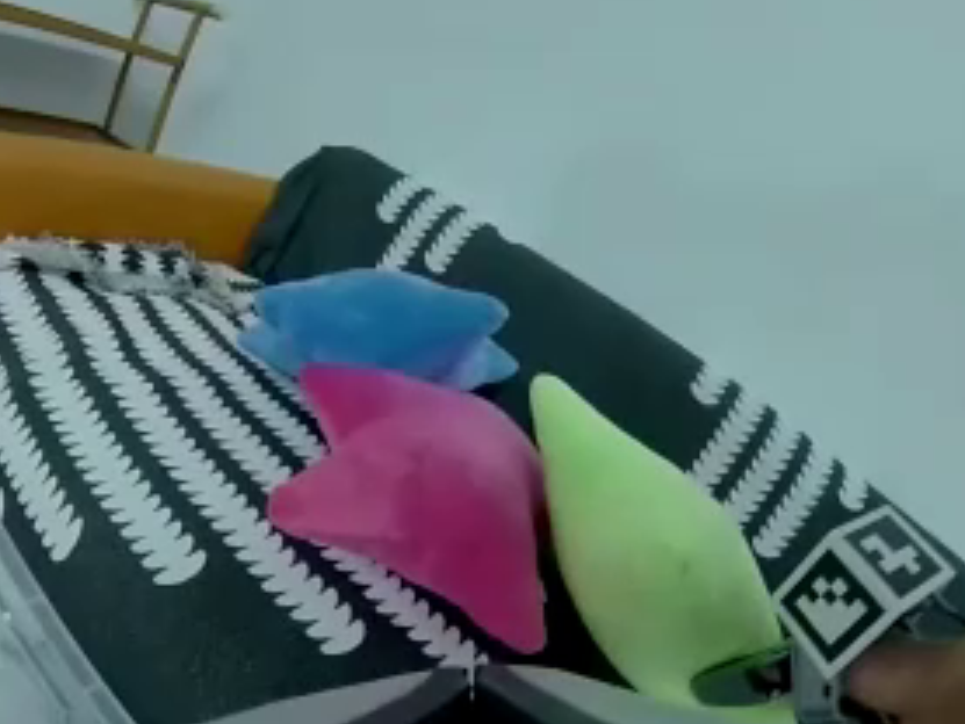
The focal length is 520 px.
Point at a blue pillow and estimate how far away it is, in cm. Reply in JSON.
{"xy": [374, 328], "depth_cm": 55.6}
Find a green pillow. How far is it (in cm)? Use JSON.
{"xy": [642, 537], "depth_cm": 38.5}
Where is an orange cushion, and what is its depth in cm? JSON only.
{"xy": [85, 189], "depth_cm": 57.8}
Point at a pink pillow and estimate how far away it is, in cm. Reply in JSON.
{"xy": [419, 496], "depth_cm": 41.6}
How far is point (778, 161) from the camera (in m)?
0.716
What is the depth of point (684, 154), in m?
0.767
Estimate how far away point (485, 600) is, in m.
0.416
